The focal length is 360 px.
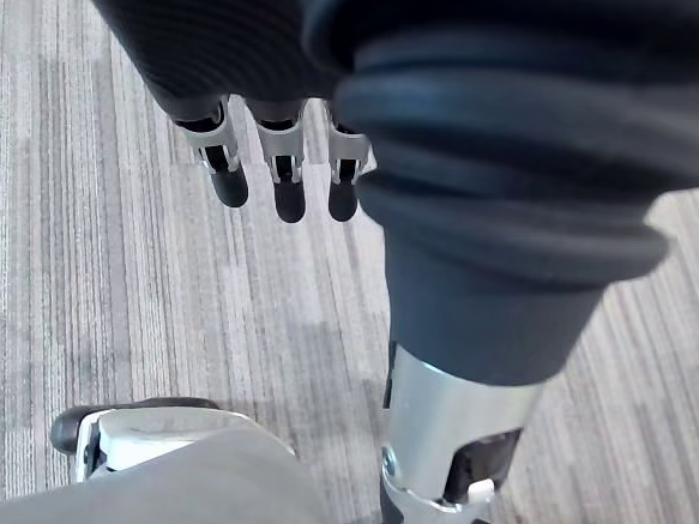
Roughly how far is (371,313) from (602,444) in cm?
41.3

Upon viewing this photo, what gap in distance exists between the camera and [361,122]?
0.061 meters

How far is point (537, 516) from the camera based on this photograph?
508 mm

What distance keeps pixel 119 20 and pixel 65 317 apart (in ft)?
1.698

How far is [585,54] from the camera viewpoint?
4.5cm

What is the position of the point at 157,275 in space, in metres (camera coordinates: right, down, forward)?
(-0.259, 0.018, 0.501)

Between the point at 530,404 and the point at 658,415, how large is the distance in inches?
28.37

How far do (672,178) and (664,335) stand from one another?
0.776 metres

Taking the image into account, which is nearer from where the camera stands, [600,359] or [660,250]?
[660,250]

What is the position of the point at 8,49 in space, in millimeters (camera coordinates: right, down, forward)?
(-478, -298, 521)

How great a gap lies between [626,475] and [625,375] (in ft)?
0.492

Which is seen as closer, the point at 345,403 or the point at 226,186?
the point at 226,186

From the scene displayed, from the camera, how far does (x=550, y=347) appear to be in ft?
0.218

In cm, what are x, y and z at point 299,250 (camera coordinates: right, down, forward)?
(-7.6, -1.8, 55.2)

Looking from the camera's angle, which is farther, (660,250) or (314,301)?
(314,301)

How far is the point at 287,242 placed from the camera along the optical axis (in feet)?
1.803

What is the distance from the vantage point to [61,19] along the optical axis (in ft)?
1.793

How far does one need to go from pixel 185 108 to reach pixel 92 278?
1.572 feet

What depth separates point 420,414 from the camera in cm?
7.9

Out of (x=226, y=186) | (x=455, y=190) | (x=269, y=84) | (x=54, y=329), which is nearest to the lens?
(x=455, y=190)

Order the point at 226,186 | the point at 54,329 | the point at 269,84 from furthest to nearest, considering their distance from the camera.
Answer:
the point at 54,329
the point at 226,186
the point at 269,84

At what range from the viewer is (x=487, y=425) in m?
0.076

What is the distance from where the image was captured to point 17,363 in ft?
1.449
